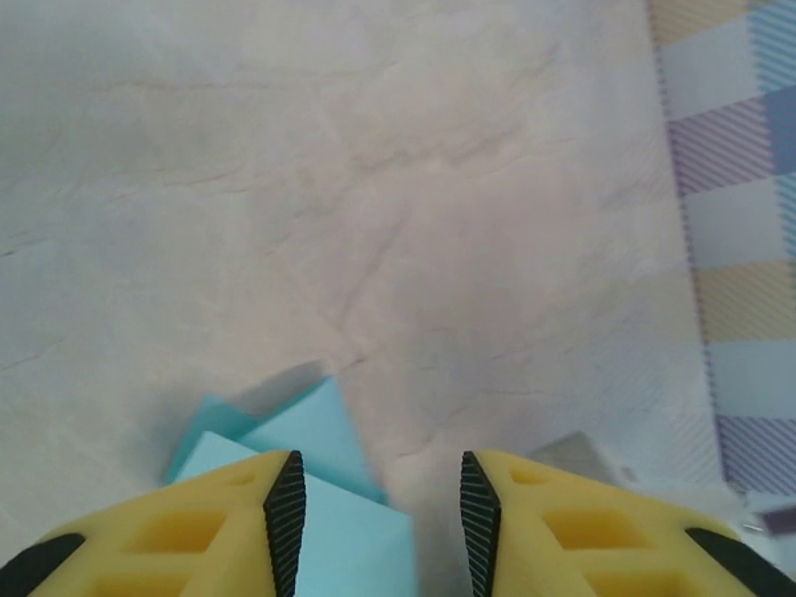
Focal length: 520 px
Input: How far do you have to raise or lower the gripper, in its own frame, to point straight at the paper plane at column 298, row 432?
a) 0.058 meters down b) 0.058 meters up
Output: a)
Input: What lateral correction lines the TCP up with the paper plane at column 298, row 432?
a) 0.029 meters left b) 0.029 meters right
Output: a)
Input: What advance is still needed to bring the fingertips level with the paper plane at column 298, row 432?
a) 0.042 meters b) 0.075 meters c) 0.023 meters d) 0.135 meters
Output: b)
